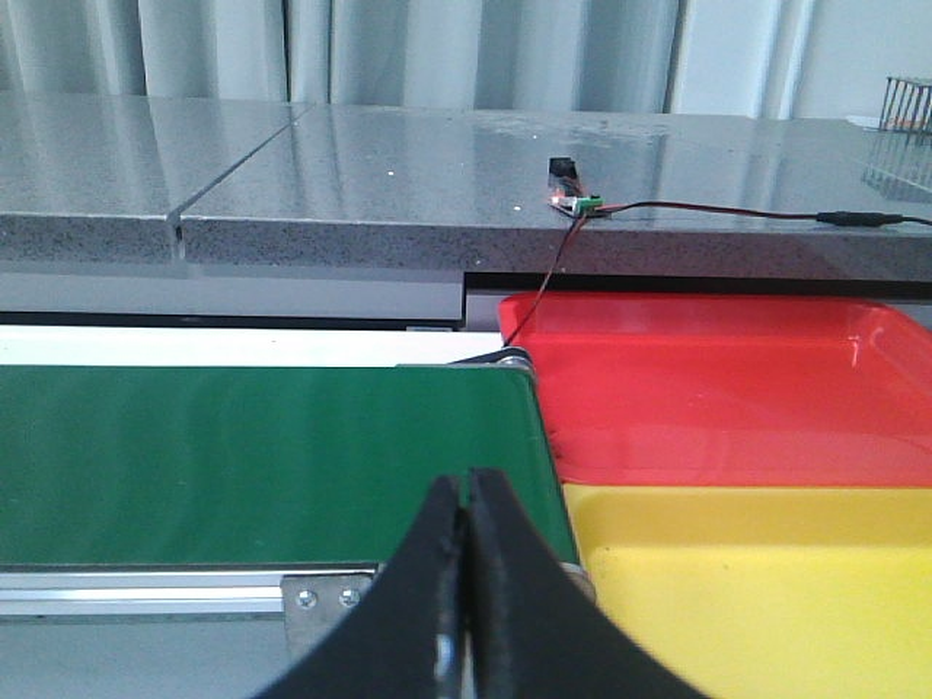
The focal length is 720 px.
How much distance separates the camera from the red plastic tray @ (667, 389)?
20.6 inches
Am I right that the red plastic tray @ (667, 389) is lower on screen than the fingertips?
nope
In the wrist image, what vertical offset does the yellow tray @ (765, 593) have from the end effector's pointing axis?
down 6.6 inches
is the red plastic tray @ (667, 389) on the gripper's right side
yep
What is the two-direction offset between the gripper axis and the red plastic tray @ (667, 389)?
right 5.7 inches / down 6.0 inches
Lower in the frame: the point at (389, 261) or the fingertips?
the fingertips
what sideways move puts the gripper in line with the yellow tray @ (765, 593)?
right 5.5 inches
